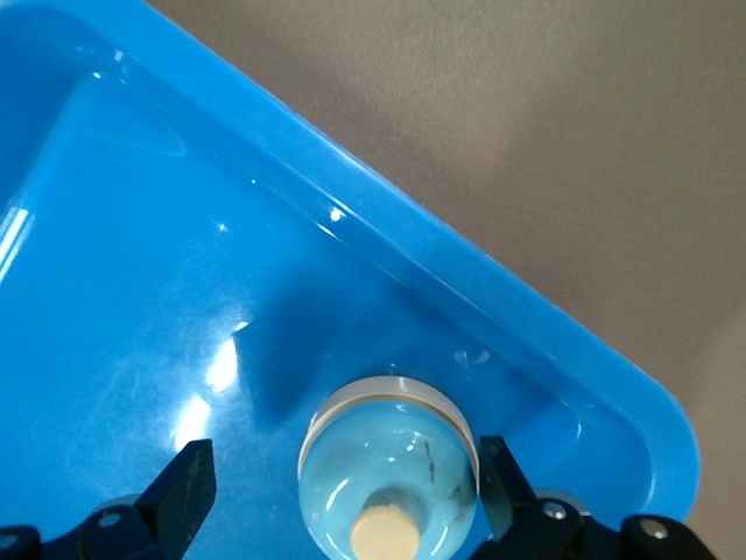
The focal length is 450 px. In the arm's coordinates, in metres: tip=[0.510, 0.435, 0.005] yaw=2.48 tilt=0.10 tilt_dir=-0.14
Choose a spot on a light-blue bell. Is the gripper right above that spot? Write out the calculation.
Light-blue bell: at (389, 474)
Going straight down, the gripper lands at: (345, 446)
Error right in the picture ≈ 0.018 m
Error up in the picture ≈ 0.006 m (measured parallel to the ground, though from here the point appears below the landing spot)
Picture right, in the arm's axes = (cos(yaw), sin(yaw)) = (cos(2.48), sin(2.48)) = (-0.789, 0.614)
Picture up, in the arm's axes = (-sin(yaw), cos(yaw)) = (-0.614, -0.789)
Move = error right · picture right + error up · picture up = 0.018 · (-0.789, 0.614) + 0.006 · (-0.614, -0.789) = (-0.018, 0.006) m
Target = tip + move = (0.510, 0.435) + (-0.018, 0.006) = (0.492, 0.441) m
Distance to move = √((-0.018)² + 0.006²) = 0.019 m
Lined up (within 0.02 m)? 0.019 < 0.02, so yes
